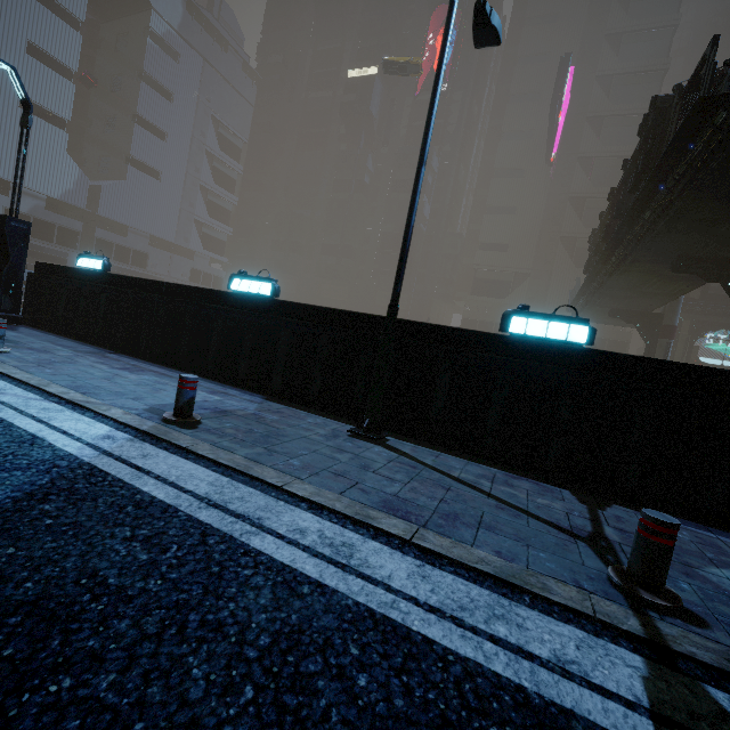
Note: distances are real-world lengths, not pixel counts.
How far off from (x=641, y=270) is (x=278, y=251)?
216ft

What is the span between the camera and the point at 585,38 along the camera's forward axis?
5528cm

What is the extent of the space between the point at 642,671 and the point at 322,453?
3.33m

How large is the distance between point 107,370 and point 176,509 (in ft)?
18.8

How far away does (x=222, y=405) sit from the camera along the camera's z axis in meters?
6.00

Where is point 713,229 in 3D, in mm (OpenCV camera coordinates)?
(12985, -5037, 13602)

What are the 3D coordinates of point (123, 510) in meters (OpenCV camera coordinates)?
(-1.66, 1.00, 2.51)

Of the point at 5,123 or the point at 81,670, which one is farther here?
the point at 5,123

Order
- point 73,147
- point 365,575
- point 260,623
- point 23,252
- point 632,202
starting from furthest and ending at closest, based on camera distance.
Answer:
point 73,147 > point 632,202 > point 23,252 > point 365,575 > point 260,623

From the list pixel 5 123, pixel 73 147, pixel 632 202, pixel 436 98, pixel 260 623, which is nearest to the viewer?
pixel 260 623

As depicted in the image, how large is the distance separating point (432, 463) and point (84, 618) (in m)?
4.05

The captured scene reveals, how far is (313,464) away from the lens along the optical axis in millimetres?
4090

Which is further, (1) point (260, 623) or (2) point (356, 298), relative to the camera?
(2) point (356, 298)

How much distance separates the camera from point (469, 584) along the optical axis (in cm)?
248

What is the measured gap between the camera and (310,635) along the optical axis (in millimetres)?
1772

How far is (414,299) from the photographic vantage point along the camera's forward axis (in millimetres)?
64875

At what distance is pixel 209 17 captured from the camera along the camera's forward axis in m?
62.6

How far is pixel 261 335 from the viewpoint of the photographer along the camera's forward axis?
7555 millimetres

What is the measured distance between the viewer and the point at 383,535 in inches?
114

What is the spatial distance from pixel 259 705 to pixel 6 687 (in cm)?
89

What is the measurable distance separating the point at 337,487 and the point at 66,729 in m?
2.49

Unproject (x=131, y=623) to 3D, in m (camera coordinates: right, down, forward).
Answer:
(-1.06, 1.17, 1.65)

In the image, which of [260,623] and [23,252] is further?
[23,252]
